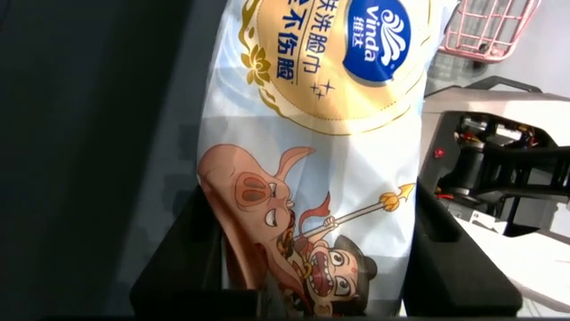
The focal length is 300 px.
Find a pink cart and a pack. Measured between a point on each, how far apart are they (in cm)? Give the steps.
Pink cart: pixel (499, 26), depth ~ 102.8 cm
Pack: pixel (311, 178), depth ~ 8.7 cm
Offset across the image ~ 89.1 cm
Depth offset = 102.8 - 8.7 = 94.1 cm
Distance = sqrt(offset across the image**2 + depth offset**2) = sqrt(89.1**2 + 94.1**2) = 129.6 cm
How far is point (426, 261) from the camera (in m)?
0.09
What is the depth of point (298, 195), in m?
0.09
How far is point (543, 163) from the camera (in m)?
0.76
